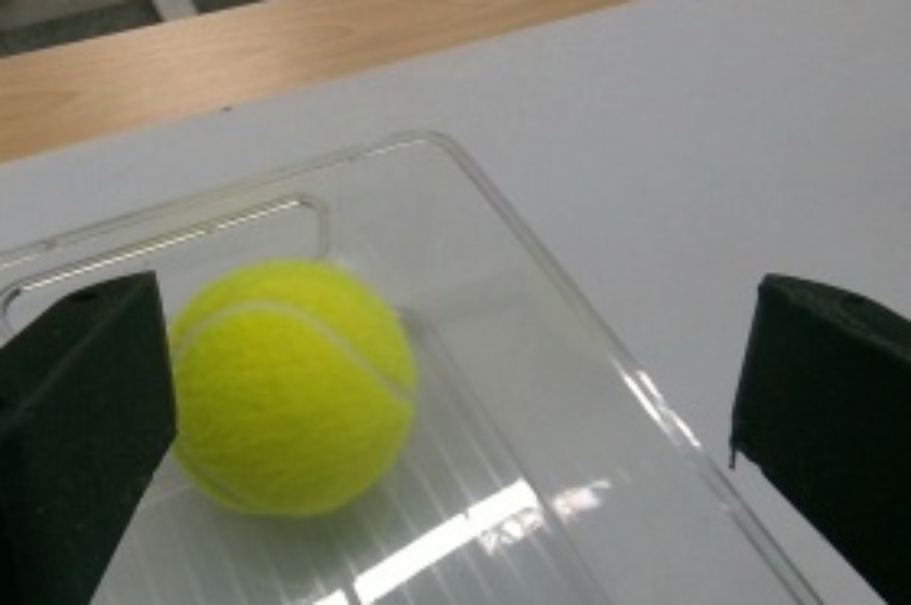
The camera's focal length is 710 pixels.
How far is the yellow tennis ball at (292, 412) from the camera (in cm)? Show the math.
True span ≈ 6.2 cm
Edge pixels: (292, 258), (292, 515)
Span in the image = 515 − 258 = 257 px
Depth = focal length × true span / span in the image = 710 × 6.2 / 257 = 17.1 cm
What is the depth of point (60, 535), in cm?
7.3
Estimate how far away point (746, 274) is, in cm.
27.0
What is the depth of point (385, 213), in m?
0.269
